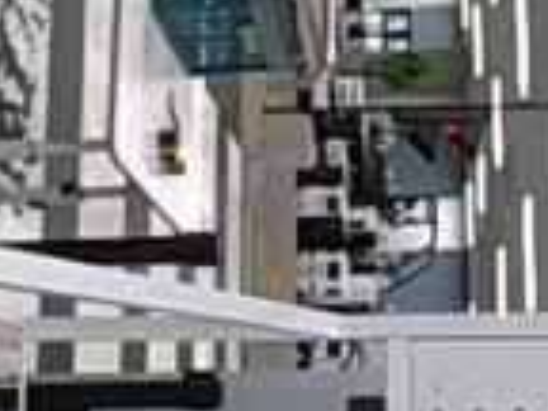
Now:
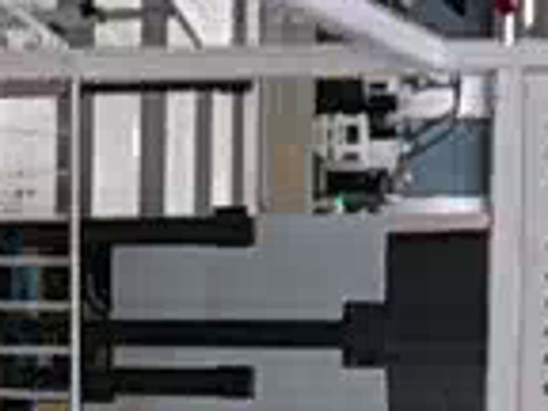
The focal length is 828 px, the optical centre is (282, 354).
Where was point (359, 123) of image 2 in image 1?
[340, 260]
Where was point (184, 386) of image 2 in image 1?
out of view
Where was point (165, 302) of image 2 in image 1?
out of view
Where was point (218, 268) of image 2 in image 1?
out of view
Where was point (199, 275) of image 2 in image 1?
out of view
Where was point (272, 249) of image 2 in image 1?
out of view
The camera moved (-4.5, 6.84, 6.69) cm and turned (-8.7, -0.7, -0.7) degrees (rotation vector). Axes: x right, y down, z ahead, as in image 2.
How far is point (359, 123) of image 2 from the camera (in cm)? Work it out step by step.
Match in image 1: (340, 260)
Lens distortion: small
Without the rotation = (340, 260) rotated by (8.7, 0.7, 0.7) degrees = (354, 130)
Disparity in y = 130 - 123 = 7 px, too small to triangulate
Estimated depth: about 872.1 cm
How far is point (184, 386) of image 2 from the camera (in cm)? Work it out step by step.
Match in image 1: out of view, so can't triangulate
Estimated depth: about 170.7 cm
